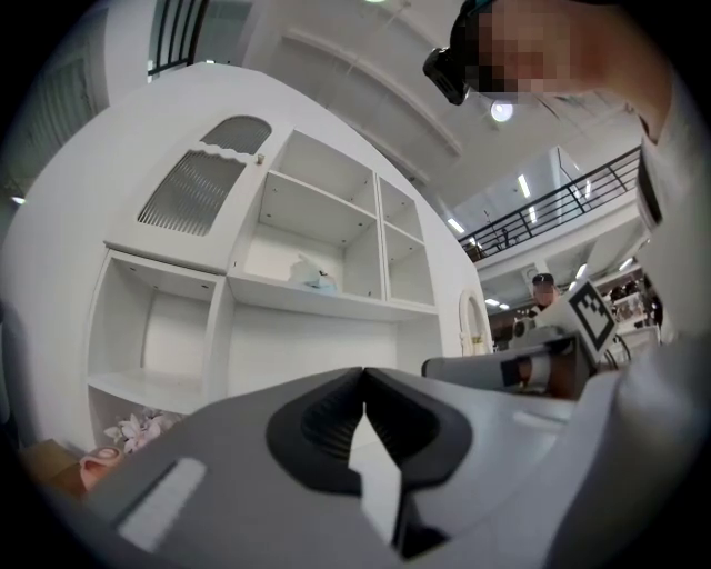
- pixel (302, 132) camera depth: 52cm
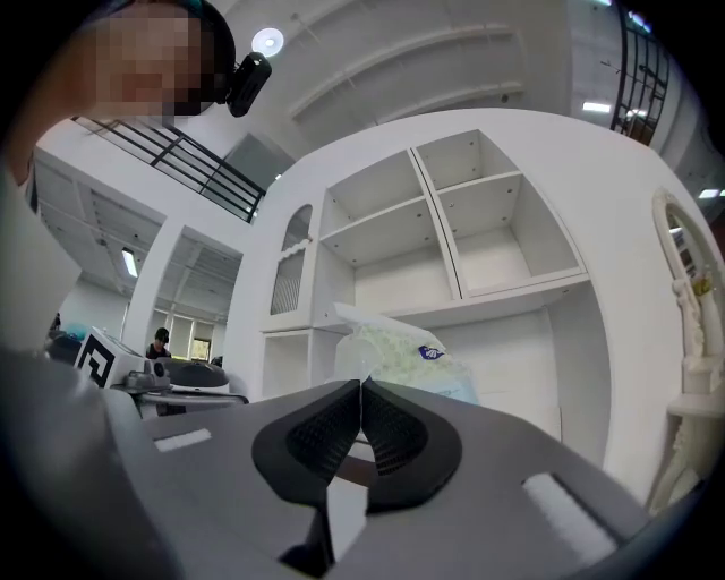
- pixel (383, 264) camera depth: 73cm
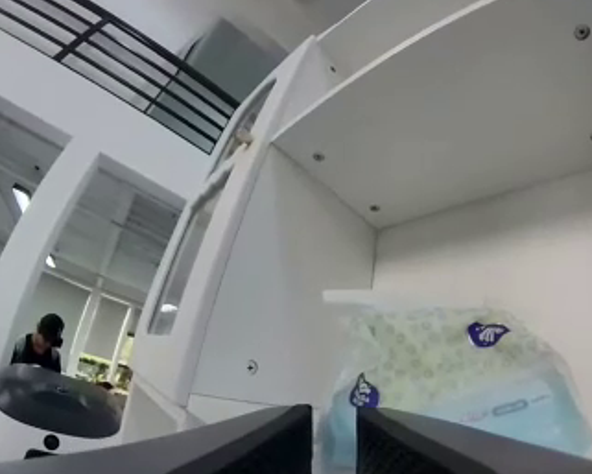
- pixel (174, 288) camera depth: 39cm
